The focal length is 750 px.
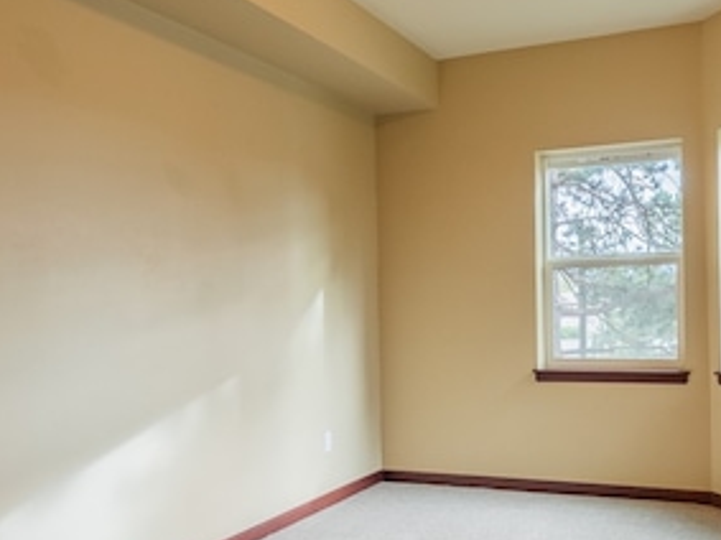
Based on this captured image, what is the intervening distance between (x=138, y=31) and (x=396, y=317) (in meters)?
2.22

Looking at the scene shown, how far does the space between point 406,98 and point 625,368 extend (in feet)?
6.54

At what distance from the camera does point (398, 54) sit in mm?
4111

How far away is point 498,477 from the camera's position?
4.33m

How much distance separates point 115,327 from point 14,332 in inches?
16.3

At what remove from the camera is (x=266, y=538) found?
3656 millimetres

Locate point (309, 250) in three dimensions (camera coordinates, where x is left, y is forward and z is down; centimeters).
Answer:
(24, 414, -10)

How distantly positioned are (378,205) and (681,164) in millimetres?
1849

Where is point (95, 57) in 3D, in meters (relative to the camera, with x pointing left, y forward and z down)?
(0.94, 2.99, -0.78)

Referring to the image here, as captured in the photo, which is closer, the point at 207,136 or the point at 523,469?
the point at 207,136

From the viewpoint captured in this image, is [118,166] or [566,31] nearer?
[118,166]

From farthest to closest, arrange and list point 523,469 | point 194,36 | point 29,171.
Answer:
point 523,469
point 194,36
point 29,171

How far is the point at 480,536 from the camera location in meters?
3.46

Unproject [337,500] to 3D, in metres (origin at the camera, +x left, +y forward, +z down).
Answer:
(0.10, 4.22, 1.30)

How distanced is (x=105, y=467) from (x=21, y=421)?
41 centimetres

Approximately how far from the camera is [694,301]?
12.4 feet

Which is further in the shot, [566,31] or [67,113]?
[566,31]

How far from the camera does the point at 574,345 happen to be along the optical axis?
4.21m

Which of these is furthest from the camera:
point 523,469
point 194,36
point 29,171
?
point 523,469

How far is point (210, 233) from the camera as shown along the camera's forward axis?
3489 millimetres

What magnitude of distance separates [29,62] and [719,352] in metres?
3.28

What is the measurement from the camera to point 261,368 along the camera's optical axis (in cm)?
376

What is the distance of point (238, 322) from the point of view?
364cm
